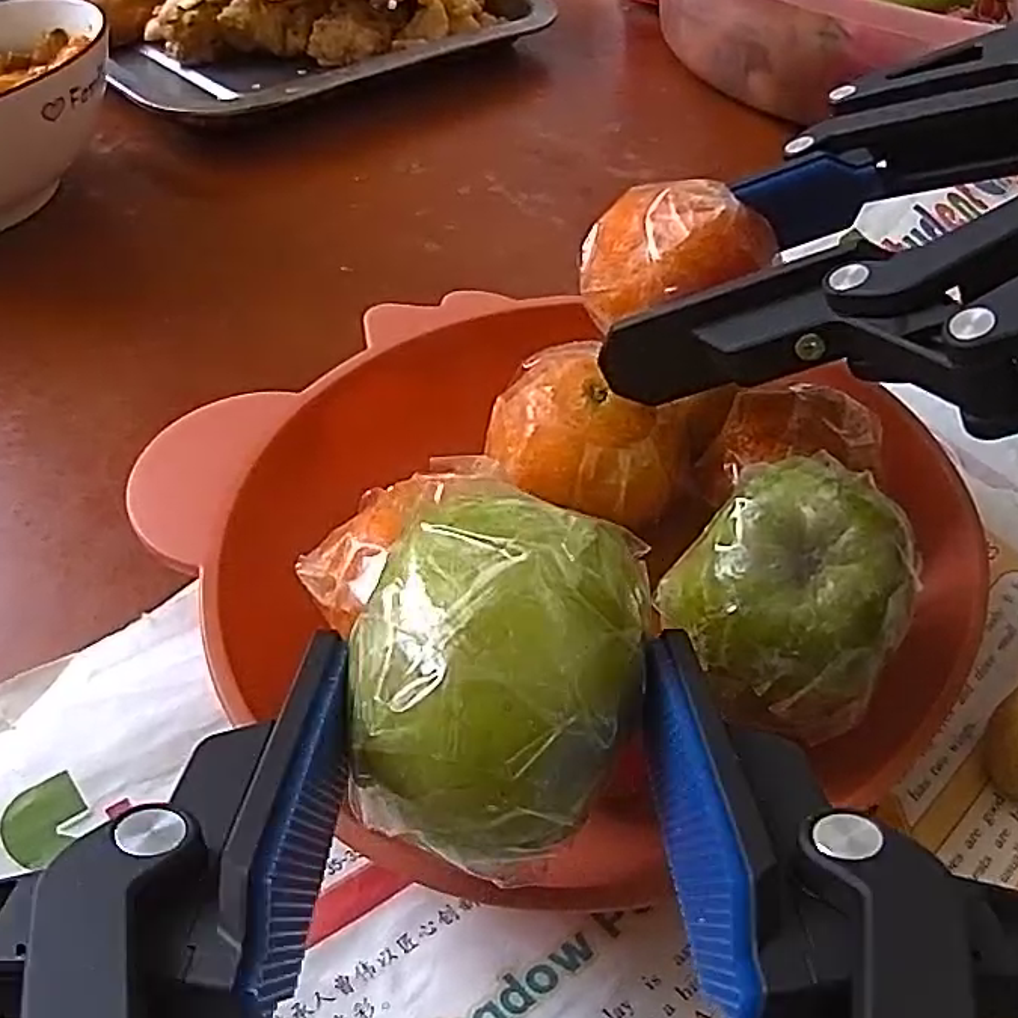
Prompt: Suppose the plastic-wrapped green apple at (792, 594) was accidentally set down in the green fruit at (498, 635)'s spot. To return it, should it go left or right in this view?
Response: right

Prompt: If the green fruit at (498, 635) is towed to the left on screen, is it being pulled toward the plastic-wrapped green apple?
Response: no

